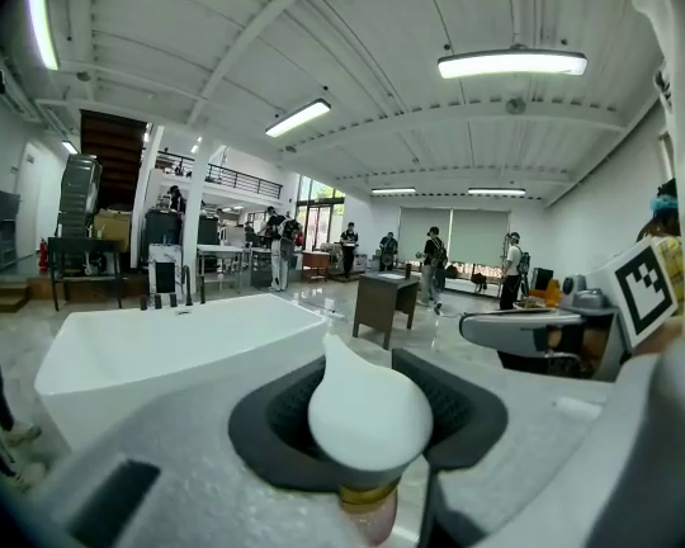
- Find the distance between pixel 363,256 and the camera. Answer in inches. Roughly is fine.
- 249 in
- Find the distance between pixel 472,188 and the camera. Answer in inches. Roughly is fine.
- 128 in
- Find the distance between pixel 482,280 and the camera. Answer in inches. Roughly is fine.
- 184 in
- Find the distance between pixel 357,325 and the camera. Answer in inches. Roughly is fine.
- 88 in
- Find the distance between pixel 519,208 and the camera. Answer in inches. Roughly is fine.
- 151 in
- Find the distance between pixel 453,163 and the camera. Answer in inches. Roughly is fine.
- 118 in
